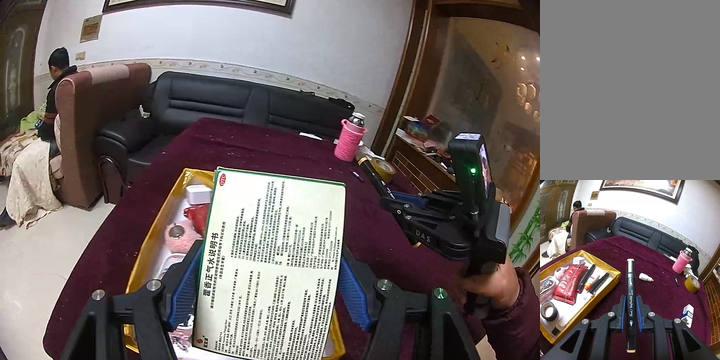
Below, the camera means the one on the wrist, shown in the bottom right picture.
The red foil pouch near (568, 283) sits 22cm from the camera.
The camera sees the spot at (595, 228) at a depth of 138cm.
The camera sees the brown tape roll near (691, 283) at a depth of 40cm.
distance from the pink knitted sleeve near (681, 263) to the small white dropper bottle near (645, 276) is roughly 30cm
The straight-line distance between the brown tape roll near (691, 283) and the spot at (693, 290) is 5cm.
